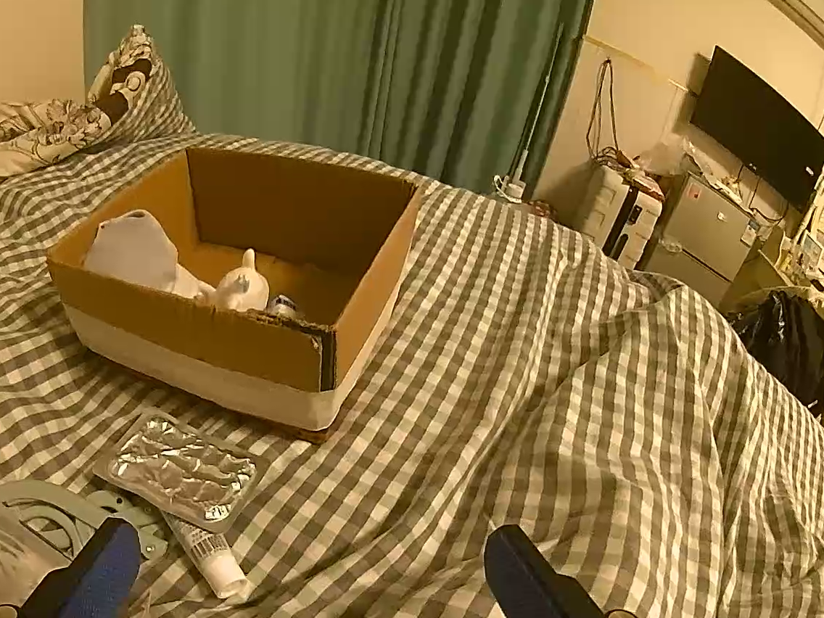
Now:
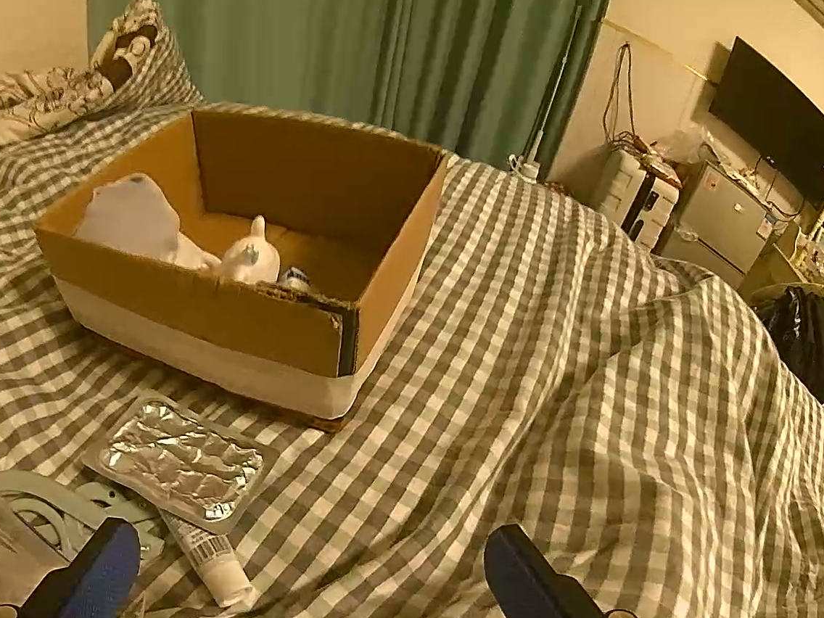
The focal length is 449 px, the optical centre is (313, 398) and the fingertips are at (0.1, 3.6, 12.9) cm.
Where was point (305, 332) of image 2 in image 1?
[291, 353]
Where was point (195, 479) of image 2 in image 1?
[195, 486]
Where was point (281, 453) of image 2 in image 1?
[272, 462]
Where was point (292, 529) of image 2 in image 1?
[282, 528]
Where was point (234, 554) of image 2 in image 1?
[230, 551]
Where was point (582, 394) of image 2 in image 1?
[550, 402]
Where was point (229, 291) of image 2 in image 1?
[224, 319]
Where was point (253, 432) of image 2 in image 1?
[247, 444]
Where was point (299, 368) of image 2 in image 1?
[287, 385]
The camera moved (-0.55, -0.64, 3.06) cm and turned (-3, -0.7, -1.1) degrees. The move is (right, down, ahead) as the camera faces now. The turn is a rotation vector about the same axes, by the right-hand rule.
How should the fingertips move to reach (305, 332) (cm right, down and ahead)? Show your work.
Match in image 1: (291, 353)
Lens distortion: small
Without the rotation = (291, 353) rotated by (3, 0.7, 1.1) degrees = (297, 329)
Shift in x = 297 - 305 = -8 px, too small to triangulate
Depth by eye ~ 20.7 cm
Right of the camera = (x - centre x) * depth / focal length = (305 - 313) * 20.7 / 449 = -0.4 cm
Down from the camera = (y - centre y) * depth / focal length = (332 - 398) * 20.7 / 449 = -3.0 cm
From the fingertips = (right, down, depth) - fingertips = (-0.4, -3.0, 20.7) - (0.1, 3.6, 12.9) = (-0.5, -6.6, 7.8) cm
Would the fingertips close on that exact spot? no
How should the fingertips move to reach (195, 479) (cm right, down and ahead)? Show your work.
Match in image 1: (195, 486)
Lens distortion: small
Without the rotation = (195, 486) rotated by (3, 0.7, 1.1) degrees = (200, 459)
Shift in y = 459 - 479 = -20 px
Pixels from centre = 459 - 398 = 61 px
Depth = (focal length * move down - pixels from centre * move ahead) / shift = (449 * (-0.64) - 61 * 3.06) / (-20) = (-287.36 - 186.66) / (-20) = -474.02 / (-20) = 23.7 cm
Right of the camera ~ -6.5 cm
Down from the camera ~ 4.4 cm
From the fingertips = (right, down, depth) - fingertips = (-6.5, 4.4, 23.7) - (0.1, 3.6, 12.9) = (-6.6, 0.8, 10.8) cm
Would the fingertips close on that exact spot? no
